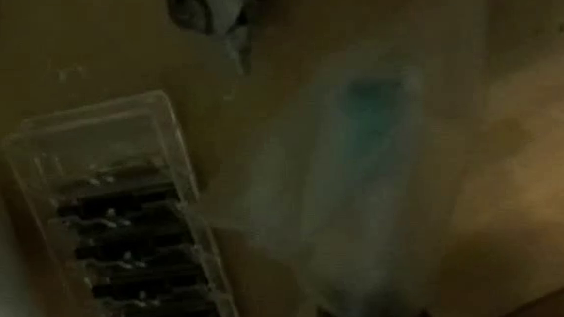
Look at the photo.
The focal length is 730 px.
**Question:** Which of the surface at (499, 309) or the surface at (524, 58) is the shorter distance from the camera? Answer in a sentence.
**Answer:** Between the surface at (499, 309) and the surface at (524, 58), the one that comes first in depth is the surface at (524, 58).

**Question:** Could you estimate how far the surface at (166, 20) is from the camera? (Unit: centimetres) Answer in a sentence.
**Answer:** Measured from the camera, the surface at (166, 20) is 18.9 centimeters away.

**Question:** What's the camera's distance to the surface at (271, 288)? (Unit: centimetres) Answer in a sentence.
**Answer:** In this image, the depth of the surface at (271, 288) is roughly 22.0 centimeters.

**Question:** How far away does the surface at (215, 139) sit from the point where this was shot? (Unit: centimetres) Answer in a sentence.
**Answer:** As far as I can tell, the surface at (215, 139) is 20.1 centimeters from the camera.

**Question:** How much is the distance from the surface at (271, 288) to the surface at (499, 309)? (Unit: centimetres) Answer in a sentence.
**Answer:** The segment joining the surface at (271, 288) and the surface at (499, 309) has a length of 6.7 centimeters.

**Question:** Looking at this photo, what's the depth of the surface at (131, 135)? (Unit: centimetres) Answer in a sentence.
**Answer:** The depth of the surface at (131, 135) is 20.3 centimeters.

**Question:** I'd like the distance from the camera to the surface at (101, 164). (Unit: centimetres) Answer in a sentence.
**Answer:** The camera's distance to the surface at (101, 164) comes out to 20.8 centimeters.

